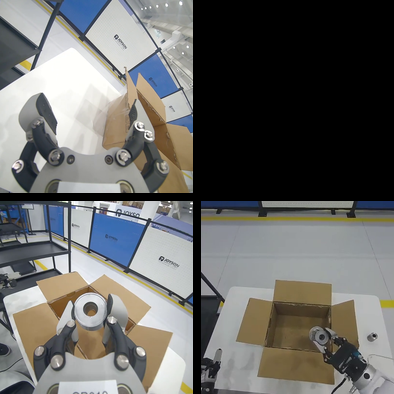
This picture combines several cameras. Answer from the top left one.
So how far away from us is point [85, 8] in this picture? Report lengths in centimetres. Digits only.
172
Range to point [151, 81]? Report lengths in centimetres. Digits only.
264
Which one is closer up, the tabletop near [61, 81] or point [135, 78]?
tabletop near [61, 81]
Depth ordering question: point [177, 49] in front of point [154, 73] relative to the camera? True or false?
false
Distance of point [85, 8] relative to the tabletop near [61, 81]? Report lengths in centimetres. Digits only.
222
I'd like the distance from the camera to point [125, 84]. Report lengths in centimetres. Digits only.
277
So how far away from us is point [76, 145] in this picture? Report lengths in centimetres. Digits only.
27
